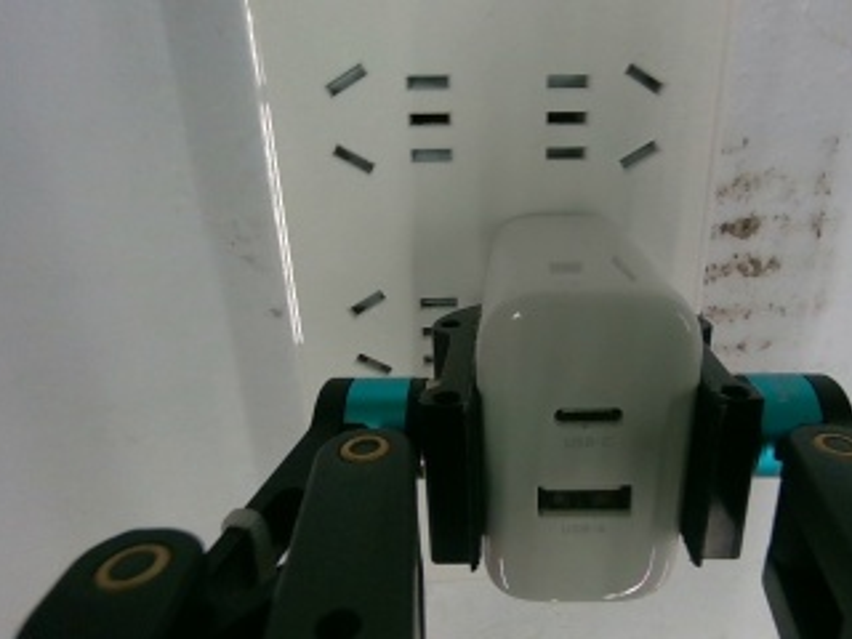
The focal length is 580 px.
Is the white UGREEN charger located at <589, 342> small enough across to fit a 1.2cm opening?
No
